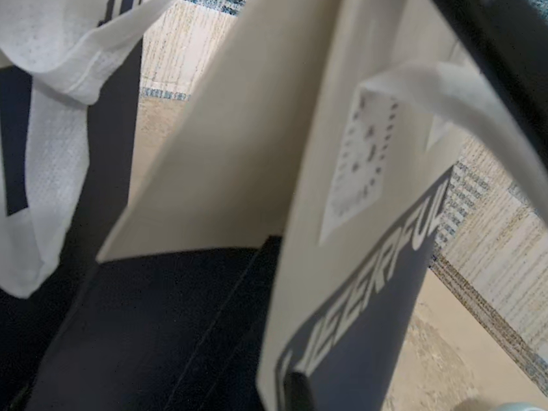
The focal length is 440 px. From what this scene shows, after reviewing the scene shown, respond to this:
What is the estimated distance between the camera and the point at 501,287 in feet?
1.728

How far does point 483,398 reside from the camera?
1.238 feet

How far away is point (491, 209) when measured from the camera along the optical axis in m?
0.530

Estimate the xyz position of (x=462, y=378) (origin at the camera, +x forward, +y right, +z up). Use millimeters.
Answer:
(384, 160, -134)

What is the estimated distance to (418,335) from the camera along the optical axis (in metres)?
0.404

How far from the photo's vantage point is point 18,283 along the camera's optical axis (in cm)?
12.2

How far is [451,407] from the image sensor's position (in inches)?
13.81

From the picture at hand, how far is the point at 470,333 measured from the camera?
1.456 feet

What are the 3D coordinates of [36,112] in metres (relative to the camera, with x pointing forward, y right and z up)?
(0.114, -0.062, 0.023)

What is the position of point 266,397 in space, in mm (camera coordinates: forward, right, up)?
(86, -1, -33)

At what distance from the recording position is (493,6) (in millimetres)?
61

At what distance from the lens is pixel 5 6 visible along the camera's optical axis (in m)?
0.086
